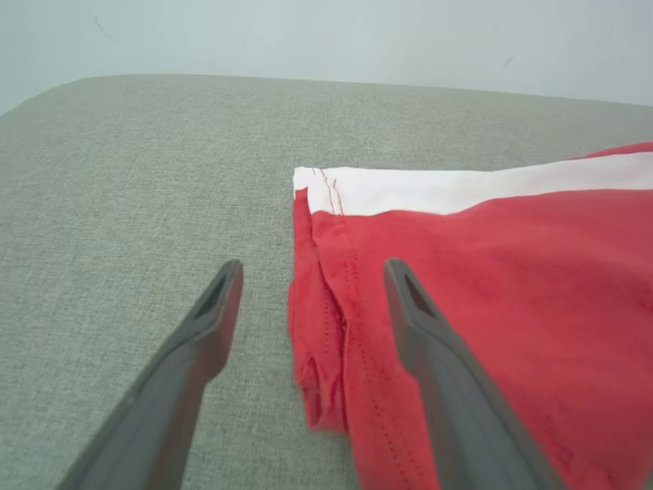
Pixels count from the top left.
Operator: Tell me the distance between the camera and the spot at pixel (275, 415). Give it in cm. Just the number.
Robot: 13.1
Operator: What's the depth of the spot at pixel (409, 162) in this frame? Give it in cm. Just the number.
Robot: 24.0
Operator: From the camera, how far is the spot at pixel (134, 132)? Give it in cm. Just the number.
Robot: 26.7
